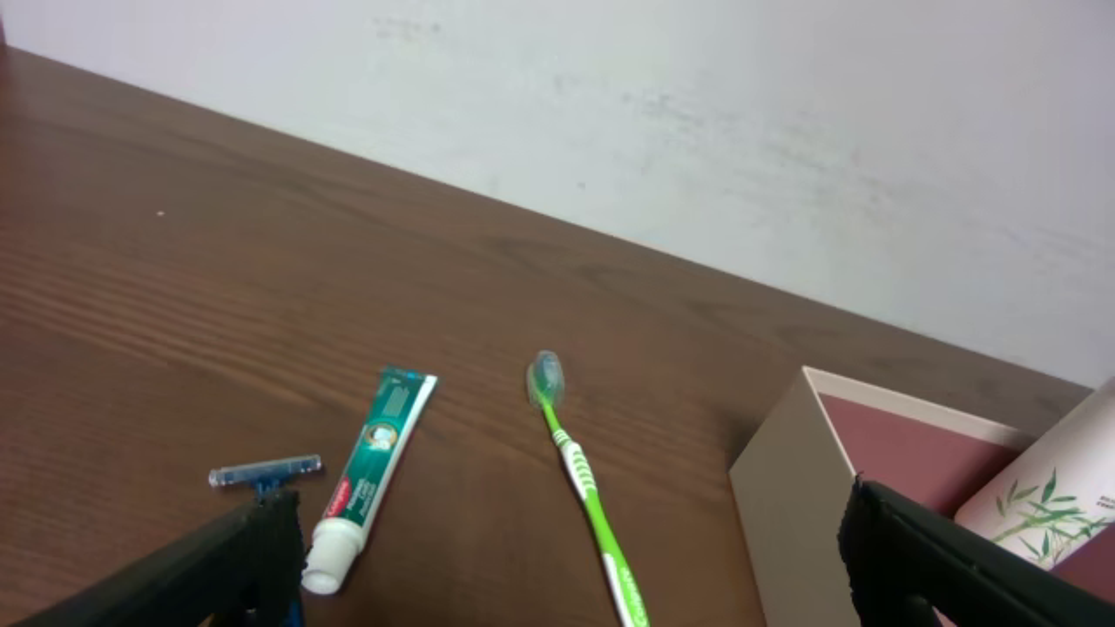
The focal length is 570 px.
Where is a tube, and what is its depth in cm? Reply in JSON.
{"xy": [405, 391], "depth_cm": 32.5}
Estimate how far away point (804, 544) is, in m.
0.280
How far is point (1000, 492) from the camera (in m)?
0.317
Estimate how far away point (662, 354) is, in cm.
45.9
